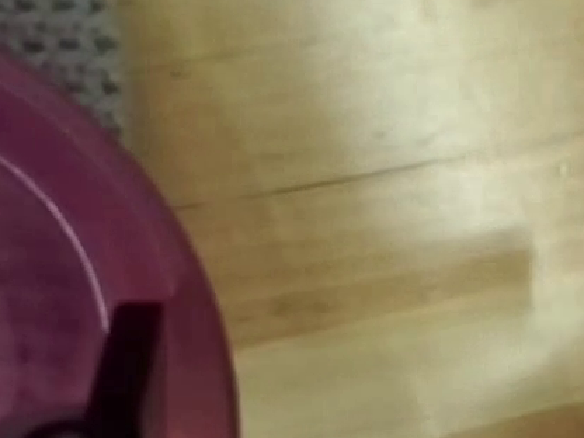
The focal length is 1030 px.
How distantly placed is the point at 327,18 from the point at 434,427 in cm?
8.1

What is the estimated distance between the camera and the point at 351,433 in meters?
0.199

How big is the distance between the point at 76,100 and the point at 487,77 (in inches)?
3.14

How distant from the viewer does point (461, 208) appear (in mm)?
197

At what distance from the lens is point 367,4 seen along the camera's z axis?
19.0cm

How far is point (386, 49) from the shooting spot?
7.53 inches

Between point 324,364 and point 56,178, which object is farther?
point 324,364

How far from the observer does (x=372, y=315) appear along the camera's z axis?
197 mm

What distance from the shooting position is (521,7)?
7.68 inches

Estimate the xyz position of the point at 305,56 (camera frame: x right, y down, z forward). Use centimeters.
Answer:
(0.2, -3.0, 18.9)

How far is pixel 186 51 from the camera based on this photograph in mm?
184

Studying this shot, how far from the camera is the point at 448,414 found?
202mm

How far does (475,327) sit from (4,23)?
4.08 inches

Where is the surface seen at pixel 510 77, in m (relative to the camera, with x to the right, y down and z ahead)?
(0.041, -0.027, 0.196)

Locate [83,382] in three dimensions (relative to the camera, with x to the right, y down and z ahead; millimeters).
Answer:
(-36, 28, 176)

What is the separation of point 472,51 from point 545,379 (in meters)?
0.066

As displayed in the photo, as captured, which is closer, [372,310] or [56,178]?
[56,178]

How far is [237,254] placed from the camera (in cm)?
19.1

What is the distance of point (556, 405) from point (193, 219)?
0.081 metres

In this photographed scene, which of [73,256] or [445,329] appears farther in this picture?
[445,329]
